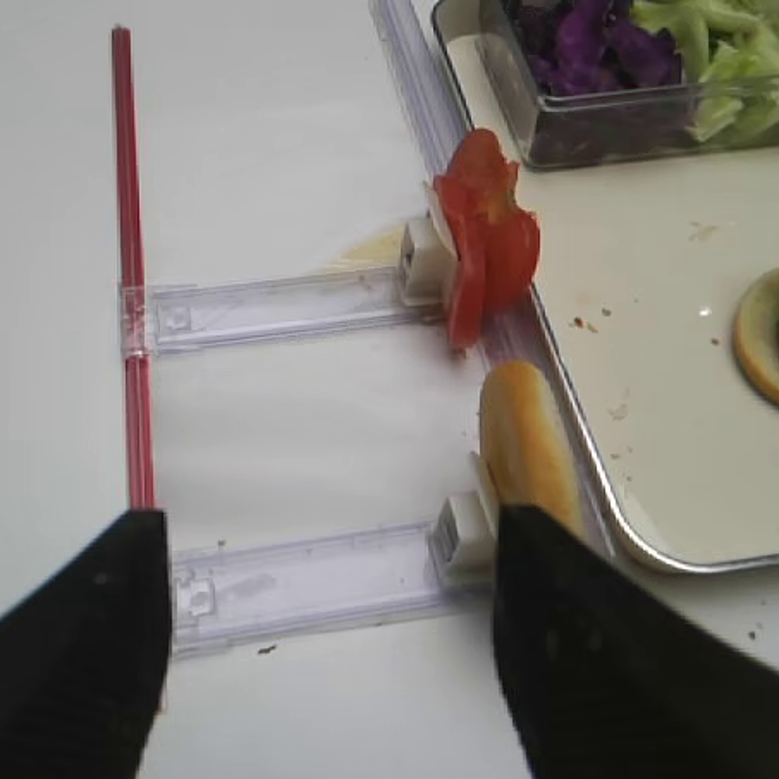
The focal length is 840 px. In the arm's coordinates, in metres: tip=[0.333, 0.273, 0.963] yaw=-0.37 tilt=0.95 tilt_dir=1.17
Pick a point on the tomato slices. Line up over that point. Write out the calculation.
Tomato slices: at (485, 257)
Going straight down, the gripper lands at: (307, 775)
Offset right in the picture ~ 0.068 m
Offset up in the picture ~ 0.173 m
Picture right, in the arm's axes = (cos(yaw), sin(yaw)) = (cos(-0.37), sin(-0.37)) = (0.932, -0.362)
Picture up, in the arm's axes = (-sin(yaw), cos(yaw)) = (0.362, 0.932)
Move = offset right * picture right + offset up * picture up = 0.068 * (0.932, -0.362) + 0.173 * (0.362, 0.932) = (0.126, 0.137) m
Target = tip + move = (0.333, 0.273) + (0.126, 0.137) = (0.459, 0.410) m
Distance to move = sqrt(0.126**2 + 0.137**2) = 0.186 m
Lined up before moving (within 0.02 m)? 0.186 >= 0.02, so no
